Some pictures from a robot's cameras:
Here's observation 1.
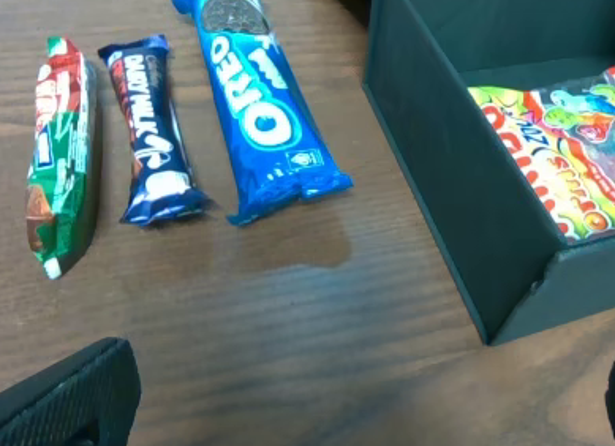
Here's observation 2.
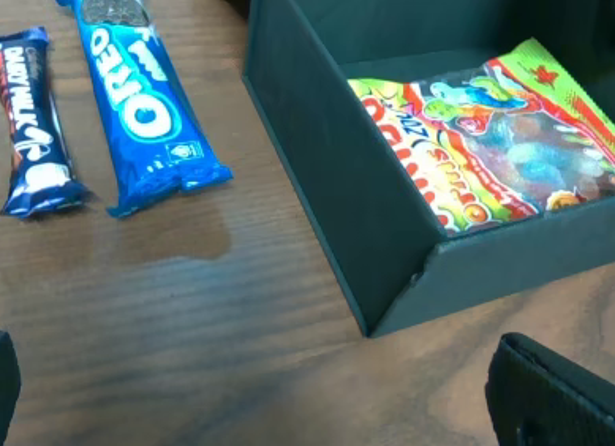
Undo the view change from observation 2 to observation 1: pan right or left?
right
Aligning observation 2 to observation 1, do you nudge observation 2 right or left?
right
